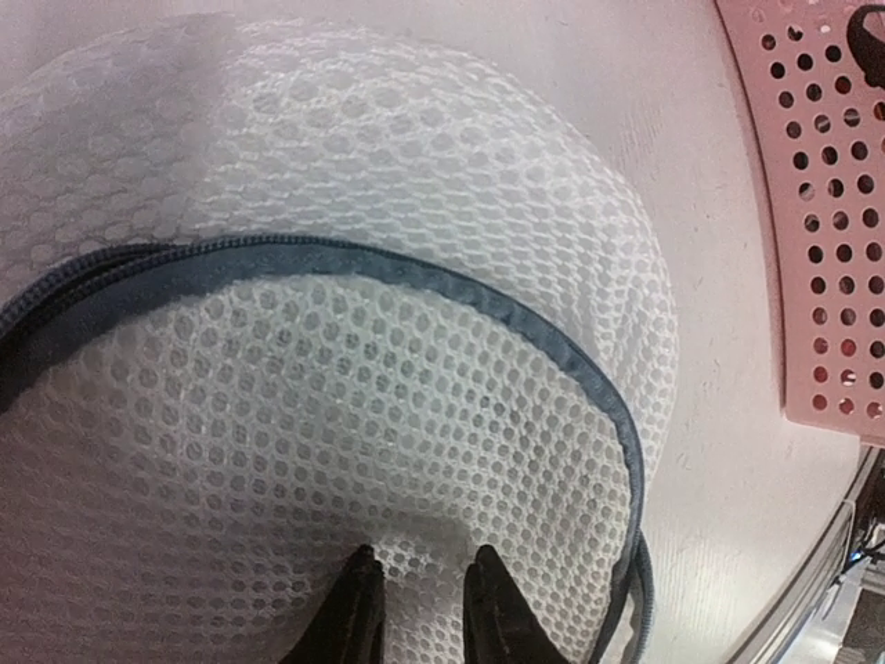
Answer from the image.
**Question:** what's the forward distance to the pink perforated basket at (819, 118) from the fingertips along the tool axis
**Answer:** Roughly 11.1cm

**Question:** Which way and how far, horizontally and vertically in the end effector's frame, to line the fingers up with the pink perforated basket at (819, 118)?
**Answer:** 17.5cm to the right and 10.8cm up

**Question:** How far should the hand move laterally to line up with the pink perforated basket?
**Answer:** 17.5cm to the right

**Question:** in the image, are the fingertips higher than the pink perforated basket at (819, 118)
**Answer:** No

